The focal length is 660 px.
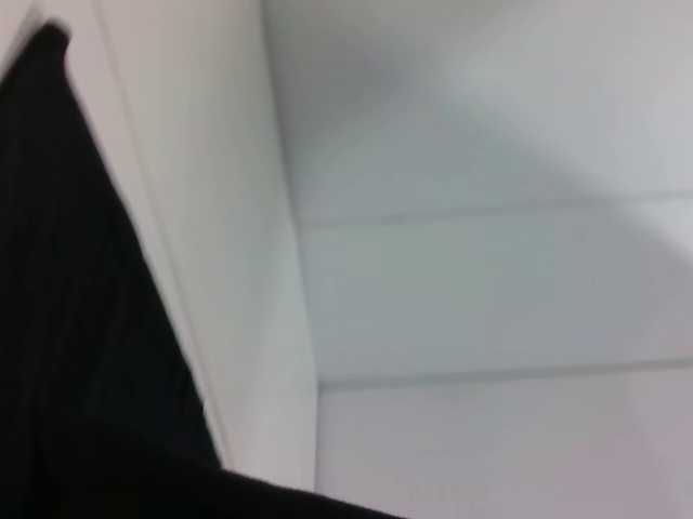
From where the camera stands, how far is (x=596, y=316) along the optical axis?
1155mm

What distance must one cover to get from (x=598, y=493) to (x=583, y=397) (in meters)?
0.190

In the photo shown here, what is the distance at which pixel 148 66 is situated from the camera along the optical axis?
0.437 meters

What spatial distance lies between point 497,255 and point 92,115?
2.813 ft

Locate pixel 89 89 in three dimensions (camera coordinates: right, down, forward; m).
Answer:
(-0.127, -0.089, 0.339)

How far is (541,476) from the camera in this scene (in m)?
1.088

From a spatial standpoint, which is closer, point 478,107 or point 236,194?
point 236,194

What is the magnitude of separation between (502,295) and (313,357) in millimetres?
365

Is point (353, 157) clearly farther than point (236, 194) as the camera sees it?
Yes

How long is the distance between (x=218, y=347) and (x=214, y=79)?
25.7 centimetres

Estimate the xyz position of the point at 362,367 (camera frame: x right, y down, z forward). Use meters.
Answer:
(0.043, 0.196, 1.243)

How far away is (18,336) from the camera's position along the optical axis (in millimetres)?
249

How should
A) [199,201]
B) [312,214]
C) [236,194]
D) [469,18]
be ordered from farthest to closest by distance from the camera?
1. [312,214]
2. [469,18]
3. [236,194]
4. [199,201]

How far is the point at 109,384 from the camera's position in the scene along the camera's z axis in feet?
1.074

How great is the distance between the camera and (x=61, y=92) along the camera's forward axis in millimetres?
304

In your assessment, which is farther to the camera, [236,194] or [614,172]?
[614,172]

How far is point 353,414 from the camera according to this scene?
1.230 metres

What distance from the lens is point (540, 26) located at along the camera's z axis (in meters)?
0.906

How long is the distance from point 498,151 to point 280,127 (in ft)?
1.091

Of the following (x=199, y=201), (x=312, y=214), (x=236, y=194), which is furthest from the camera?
(x=312, y=214)

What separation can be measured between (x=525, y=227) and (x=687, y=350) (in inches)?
15.59

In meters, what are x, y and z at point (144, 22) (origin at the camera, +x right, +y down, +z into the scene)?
(-0.127, -0.158, 0.436)

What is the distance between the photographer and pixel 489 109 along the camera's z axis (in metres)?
0.971
